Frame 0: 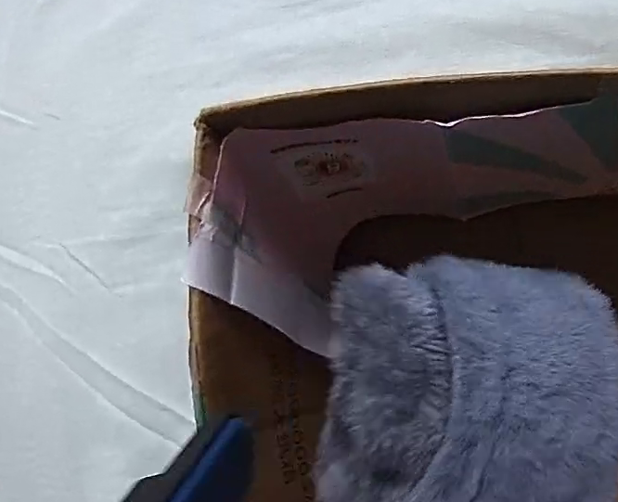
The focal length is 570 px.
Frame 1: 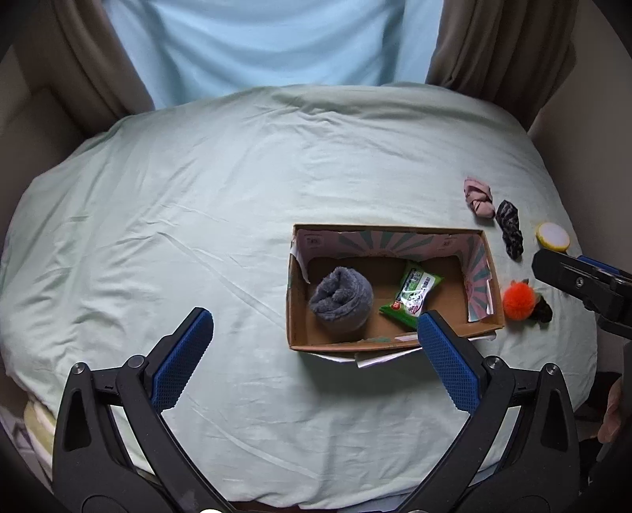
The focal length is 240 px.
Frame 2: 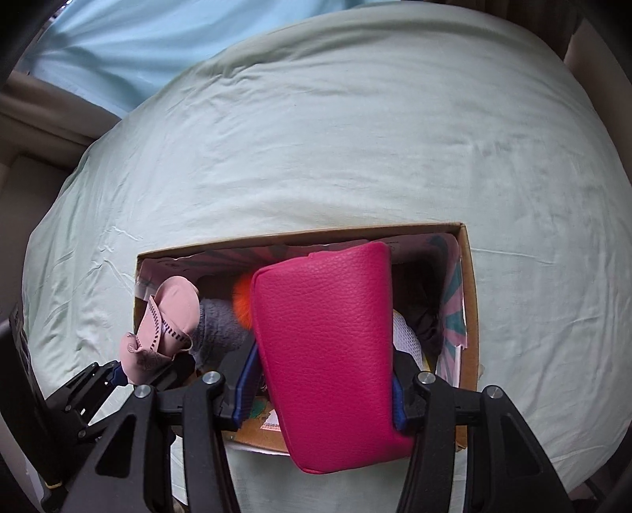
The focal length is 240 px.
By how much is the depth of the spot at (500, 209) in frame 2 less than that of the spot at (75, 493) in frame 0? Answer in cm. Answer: 5.4cm
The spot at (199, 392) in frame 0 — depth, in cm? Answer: around 14.0cm
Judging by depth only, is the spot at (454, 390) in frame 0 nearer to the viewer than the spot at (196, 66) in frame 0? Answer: yes
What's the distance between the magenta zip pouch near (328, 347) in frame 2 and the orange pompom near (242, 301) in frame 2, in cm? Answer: around 13.6cm
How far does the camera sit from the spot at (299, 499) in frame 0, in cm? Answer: around 16.7cm
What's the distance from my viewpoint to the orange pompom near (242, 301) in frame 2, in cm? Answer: around 20.6cm
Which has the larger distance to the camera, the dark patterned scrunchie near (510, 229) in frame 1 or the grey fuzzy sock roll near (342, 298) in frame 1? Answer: the dark patterned scrunchie
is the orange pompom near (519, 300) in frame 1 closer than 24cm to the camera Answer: no
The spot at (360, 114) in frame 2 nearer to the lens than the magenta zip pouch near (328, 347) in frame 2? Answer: no
